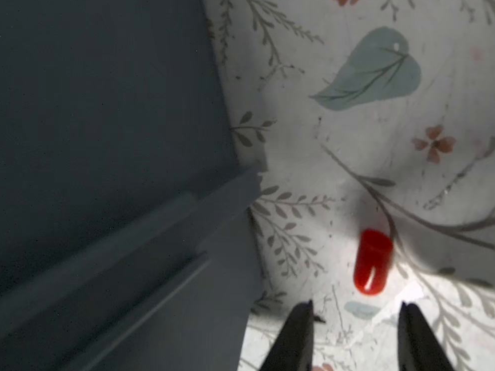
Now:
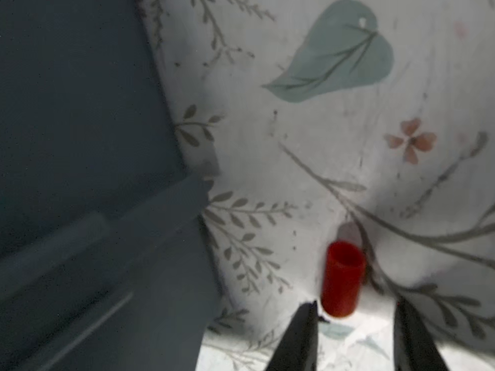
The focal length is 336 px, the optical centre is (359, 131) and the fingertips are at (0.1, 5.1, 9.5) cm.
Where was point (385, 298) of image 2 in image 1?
[408, 281]
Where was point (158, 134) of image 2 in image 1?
[219, 135]
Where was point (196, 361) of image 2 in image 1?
[243, 337]
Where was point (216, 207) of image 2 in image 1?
[263, 200]
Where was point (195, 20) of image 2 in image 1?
[255, 41]
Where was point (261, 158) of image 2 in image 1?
[305, 157]
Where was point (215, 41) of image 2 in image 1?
[272, 59]
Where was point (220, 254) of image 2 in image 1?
[264, 241]
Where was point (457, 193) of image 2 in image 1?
[472, 189]
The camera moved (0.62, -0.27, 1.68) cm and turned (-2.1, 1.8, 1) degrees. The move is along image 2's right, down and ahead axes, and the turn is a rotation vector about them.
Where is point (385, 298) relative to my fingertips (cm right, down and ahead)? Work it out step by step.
Match in image 1: (408, 281)
Lens distortion: small
With the camera's turn undone = (408, 281) rotated by (2.1, -1.8, -1) degrees = (399, 265)
Parallax in y = 265 - 298 = -33 px
Pixels from centre = 265 - 131 = 134 px
Depth = (focal length · move down - pixels from centre · move ahead) / parallax = (336 · (-0.27) - 134 · 1.68) / (-33) = (-90.72 - 225.12) / (-33) = -315.84 / (-33) = 9.6 cm
Right of the camera ≈ 0.7 cm
Down from the camera ≈ 4.5 cm
From the fingertips = (right, down, depth) - fingertips = (0.7, 4.5, 9.6) - (0.1, 5.1, 9.5) = (0.6, -0.6, 0.1) cm
Between the fingers? yes
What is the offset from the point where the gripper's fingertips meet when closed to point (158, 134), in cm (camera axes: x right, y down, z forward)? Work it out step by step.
Match in image 1: (219, 135)
Lens distortion: small
With the camera's turn undone = (219, 135) rotated by (2.1, -1.8, -1) degrees = (206, 125)
Parallax in x = 206 - 158 = 48 px
Pixels from centre = 206 - 359 = -153 px
Depth = (focal length · move right - pixels from centre · move ahead) / parallax = (336 · 0.62 - (-153) · 1.68) / 48 = (208.32 - (-257.04)) / 48 = 465.36 / 48 = 9.7 cm
Right of the camera = (x - centre x) · depth / focal length = (158 - 359) · 9.7 / 336 = -5.8 cm
Down from the camera = (y - centre y) · depth / focal length = (134 - 131) · 9.7 / 336 = 0.1 cm
From the fingertips = (right, down, depth) - fingertips = (-5.8, 0.1, 9.7) - (0.1, 5.1, 9.5) = (-5.9, -5.0, 0.2) cm
Between the fingers? no
